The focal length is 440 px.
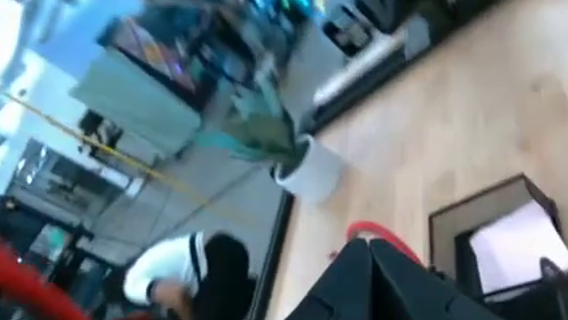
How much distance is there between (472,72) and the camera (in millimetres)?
577

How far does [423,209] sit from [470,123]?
12.4cm

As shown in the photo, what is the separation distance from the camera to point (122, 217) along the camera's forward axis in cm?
395.6

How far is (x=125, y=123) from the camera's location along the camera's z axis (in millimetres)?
4163

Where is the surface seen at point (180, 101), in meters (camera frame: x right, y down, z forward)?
(-0.993, -0.567, 4.341)

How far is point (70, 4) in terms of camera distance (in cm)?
400.0

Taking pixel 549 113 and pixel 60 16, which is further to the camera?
pixel 60 16

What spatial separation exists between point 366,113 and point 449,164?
270mm

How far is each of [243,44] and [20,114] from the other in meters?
2.06

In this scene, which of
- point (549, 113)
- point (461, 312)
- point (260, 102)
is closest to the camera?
point (461, 312)

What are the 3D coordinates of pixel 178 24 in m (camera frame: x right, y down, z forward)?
(-0.986, -1.282, 4.278)

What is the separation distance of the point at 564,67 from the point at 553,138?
0.10 meters

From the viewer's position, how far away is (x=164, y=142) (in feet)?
14.07

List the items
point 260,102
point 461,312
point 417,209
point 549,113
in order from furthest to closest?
point 260,102 > point 417,209 > point 549,113 > point 461,312

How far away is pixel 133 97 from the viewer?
419.9 centimetres

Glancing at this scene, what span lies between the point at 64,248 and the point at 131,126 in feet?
7.14

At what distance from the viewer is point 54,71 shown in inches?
156.59

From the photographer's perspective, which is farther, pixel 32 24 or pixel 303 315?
pixel 32 24

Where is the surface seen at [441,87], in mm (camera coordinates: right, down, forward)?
(230, -106, 619)

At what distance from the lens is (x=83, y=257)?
86.45 inches

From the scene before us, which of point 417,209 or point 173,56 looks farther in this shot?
point 173,56

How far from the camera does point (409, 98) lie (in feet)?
2.22

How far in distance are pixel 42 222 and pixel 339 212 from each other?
1943 millimetres
